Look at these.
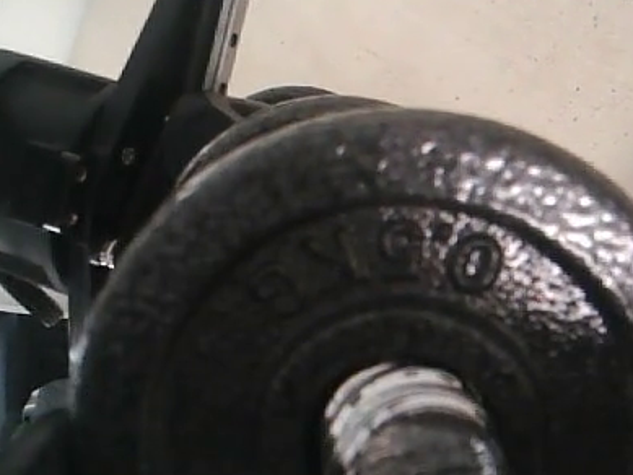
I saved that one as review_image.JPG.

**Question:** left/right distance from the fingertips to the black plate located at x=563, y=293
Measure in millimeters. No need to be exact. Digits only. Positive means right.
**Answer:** +19

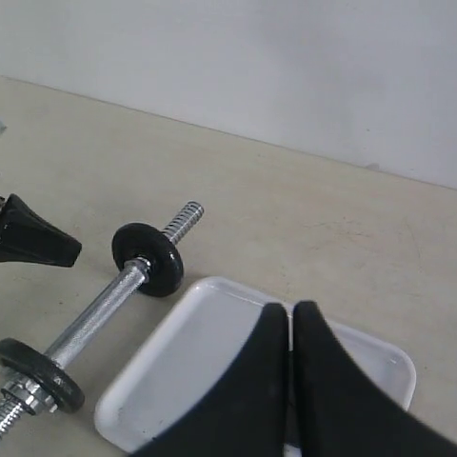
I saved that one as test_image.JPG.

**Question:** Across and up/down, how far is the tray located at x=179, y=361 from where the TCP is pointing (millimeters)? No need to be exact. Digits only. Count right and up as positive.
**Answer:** -115, -245

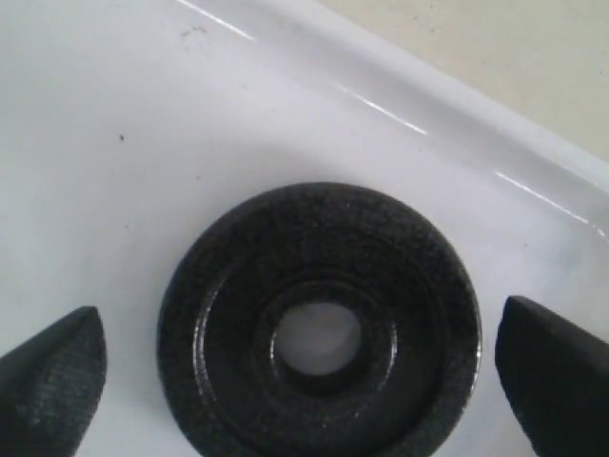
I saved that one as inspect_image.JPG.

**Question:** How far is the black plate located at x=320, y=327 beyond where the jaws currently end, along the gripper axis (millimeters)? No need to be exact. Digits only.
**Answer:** 23

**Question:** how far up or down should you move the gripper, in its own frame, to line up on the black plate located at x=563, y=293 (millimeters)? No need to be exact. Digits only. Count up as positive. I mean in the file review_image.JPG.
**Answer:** +32

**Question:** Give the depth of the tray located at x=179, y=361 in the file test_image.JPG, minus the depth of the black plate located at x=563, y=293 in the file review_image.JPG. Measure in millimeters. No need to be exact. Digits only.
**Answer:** 385

